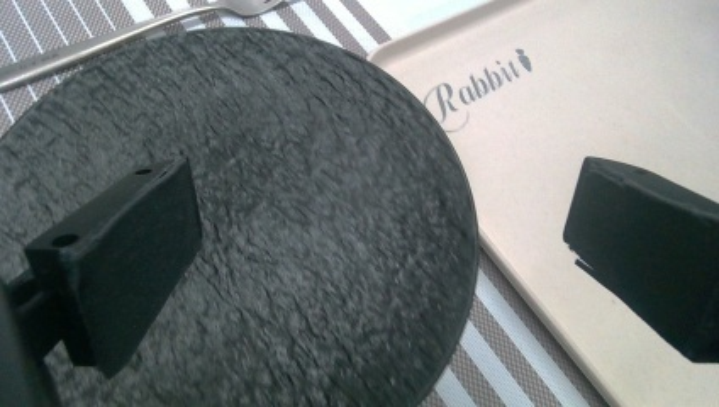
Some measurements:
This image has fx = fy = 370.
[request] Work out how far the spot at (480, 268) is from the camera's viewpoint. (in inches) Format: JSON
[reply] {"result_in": 7.4}
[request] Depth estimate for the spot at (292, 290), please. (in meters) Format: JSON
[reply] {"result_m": 0.157}
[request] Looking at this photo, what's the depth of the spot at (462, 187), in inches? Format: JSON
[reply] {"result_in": 7.0}
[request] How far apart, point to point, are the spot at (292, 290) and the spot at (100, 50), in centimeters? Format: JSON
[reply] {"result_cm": 17.6}
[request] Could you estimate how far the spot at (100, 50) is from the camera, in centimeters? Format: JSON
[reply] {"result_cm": 20.4}
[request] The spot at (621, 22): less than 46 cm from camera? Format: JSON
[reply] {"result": true}
